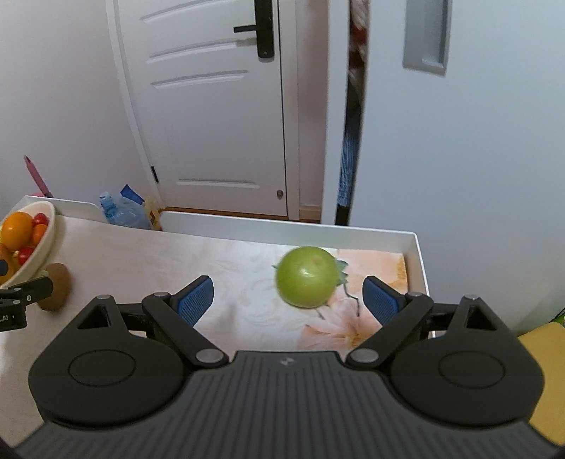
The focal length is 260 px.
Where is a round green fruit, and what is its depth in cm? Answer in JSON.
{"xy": [307, 278], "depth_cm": 20.1}
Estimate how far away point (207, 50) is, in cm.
90.2
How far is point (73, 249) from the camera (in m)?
0.277
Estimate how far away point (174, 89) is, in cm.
103.4
